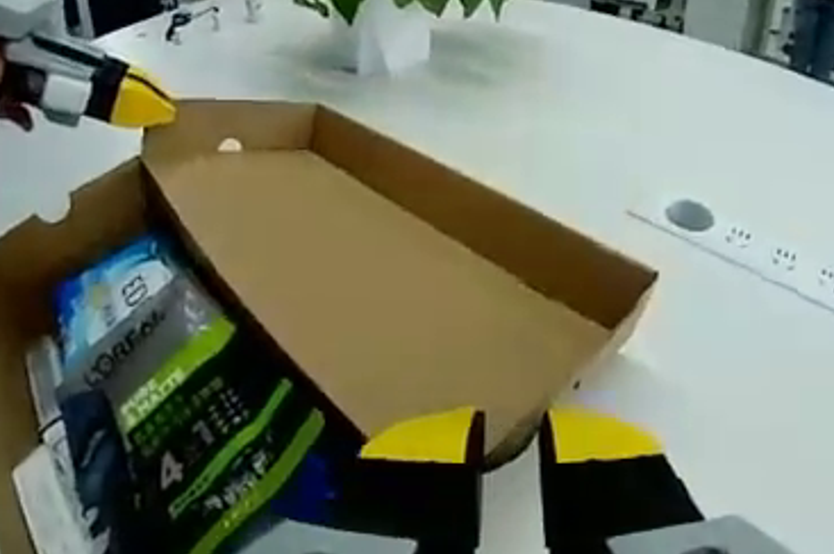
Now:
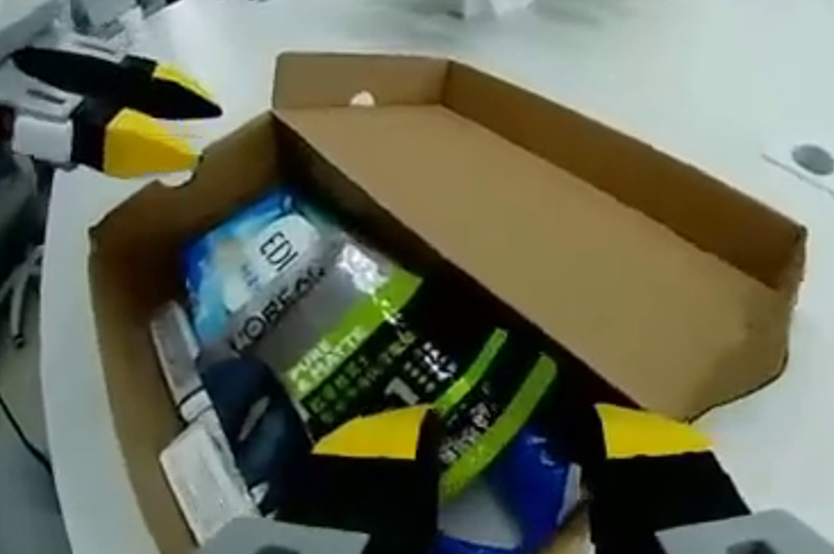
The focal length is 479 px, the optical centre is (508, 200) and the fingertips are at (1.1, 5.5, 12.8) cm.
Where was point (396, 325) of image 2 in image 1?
[209, 370]
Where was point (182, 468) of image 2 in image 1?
[28, 486]
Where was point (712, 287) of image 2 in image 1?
[549, 336]
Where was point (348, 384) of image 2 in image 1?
[165, 422]
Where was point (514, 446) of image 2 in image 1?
[286, 492]
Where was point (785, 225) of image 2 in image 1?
[636, 272]
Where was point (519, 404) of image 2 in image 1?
[291, 453]
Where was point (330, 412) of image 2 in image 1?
[148, 445]
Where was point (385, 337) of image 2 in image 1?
[199, 380]
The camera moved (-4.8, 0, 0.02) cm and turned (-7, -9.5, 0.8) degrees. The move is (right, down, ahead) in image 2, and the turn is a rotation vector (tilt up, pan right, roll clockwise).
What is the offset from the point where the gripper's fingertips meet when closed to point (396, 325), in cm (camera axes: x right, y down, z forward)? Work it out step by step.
Same point in image 1: (209, 370)
Lens distortion: too large to triangulate
Depth by eye ≈ 18.4 cm
Right of the camera ≈ -4.5 cm
Down from the camera ≈ 5.0 cm
From the fingertips = (right, down, depth) - fingertips = (-4.5, 5.0, 18.4) - (1.1, 5.5, 12.8) = (-5.6, -0.5, 5.6) cm
Is that point where the fingertips would close? no
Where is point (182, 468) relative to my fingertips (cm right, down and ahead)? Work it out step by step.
Same point in image 1: (28, 486)
Lens distortion: too large to triangulate
Depth by eye ≈ 13.5 cm
Right of the camera ≈ -12.9 cm
Down from the camera ≈ 10.7 cm
From the fingertips = (right, down, depth) - fingertips = (-12.9, 10.7, 13.5) - (1.1, 5.5, 12.8) = (-14.0, 5.2, 0.7) cm
Is that point where the fingertips would close? no
